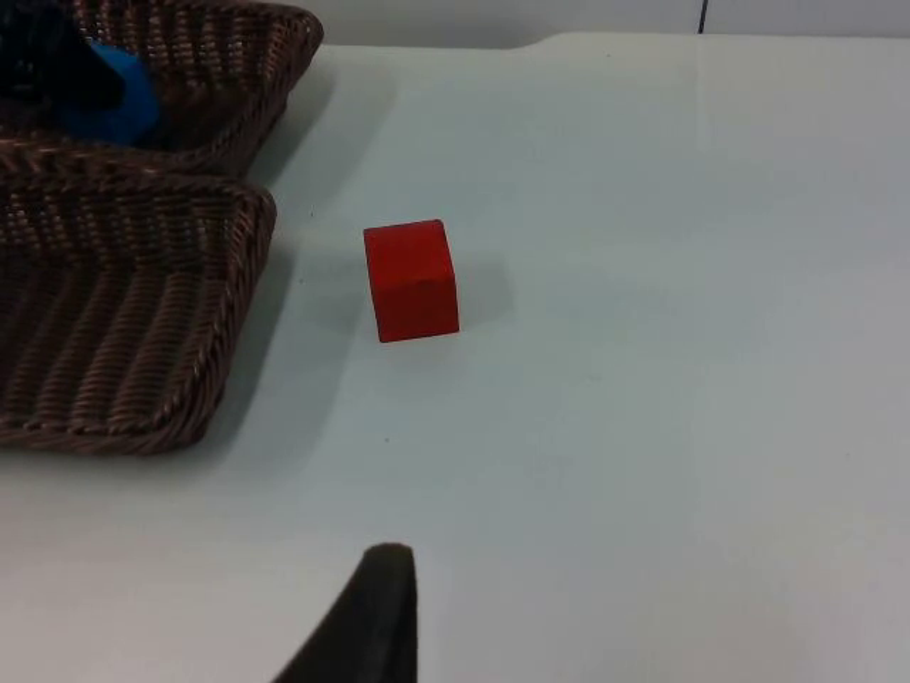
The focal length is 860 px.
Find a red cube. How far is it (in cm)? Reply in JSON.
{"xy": [410, 279], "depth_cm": 47.8}
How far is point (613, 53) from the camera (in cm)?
70.4
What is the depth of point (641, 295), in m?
0.53
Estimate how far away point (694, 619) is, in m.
0.40
